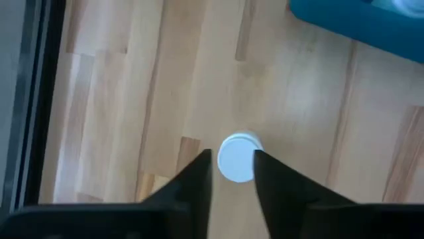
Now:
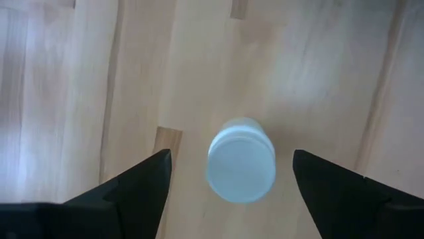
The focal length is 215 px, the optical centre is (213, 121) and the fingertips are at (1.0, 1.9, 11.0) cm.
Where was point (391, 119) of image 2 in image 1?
[353, 131]
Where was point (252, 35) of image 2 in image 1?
[251, 72]
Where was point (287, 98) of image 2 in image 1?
[277, 115]
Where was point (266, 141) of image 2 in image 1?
[258, 144]
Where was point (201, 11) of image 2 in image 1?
[214, 55]
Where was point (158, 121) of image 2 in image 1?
[182, 132]
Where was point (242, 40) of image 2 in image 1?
[243, 76]
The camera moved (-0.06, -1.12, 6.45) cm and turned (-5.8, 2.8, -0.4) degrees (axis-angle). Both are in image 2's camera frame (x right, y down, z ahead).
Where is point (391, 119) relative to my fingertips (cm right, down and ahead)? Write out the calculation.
In image 1: (353, 131)
Lens distortion: small
Without the rotation = (353, 131) rotated by (5.8, -2.8, 0.4) degrees = (339, 110)
Disparity in x = 339 - 391 = -52 px
Pixels from centre = 339 - 213 = 126 px
Depth = (focal length × move right - pixels from centre × move ahead) / disparity = (215 × (-0.06) - 126 × 6.45) / (-52) = (-12.9 - 812.7) / (-52) = -825.6 / (-52) = 15.9 cm
Right of the camera = (x - centre x) × depth / focal length = (391 - 213) × 15.9 / 215 = 13.2 cm
Down from the camera = (y - centre y) × depth / focal length = (119 - 121) × 15.9 / 215 = -0.1 cm
From the fingertips = (right, down, depth) - fingertips = (13.2, -0.1, 15.9) - (1.0, 1.9, 11.0) = (12.2, -2.0, 4.9) cm
Between the fingers? no
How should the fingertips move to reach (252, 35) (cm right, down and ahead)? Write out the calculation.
In image 1: (251, 72)
Lens distortion: small
Without the rotation = (251, 72) rotated by (5.8, -2.8, 0.4) degrees = (242, 49)
Disparity in y = 49 - 35 = 14 px
Pixels from centre = 49 - 121 = -72 px
Depth = (focal length × move down - pixels from centre × move ahead) / disparity = (215 × (-1.12) - (-72) × 6.45) / 14 = (-240.8 - (-464.4)) / 14 = 223.6 / 14 = 16.0 cm
Right of the camera = (x - centre x) × depth / focal length = (252 - 213) × 16.0 / 215 = 2.9 cm
Down from the camera = (y - centre y) × depth / focal length = (35 - 121) × 16.0 / 215 = -6.4 cm
From the fingertips = (right, down, depth) - fingertips = (2.9, -6.4, 16.0) - (1.0, 1.9, 11.0) = (1.9, -8.3, 5.0) cm
Between the fingers? no
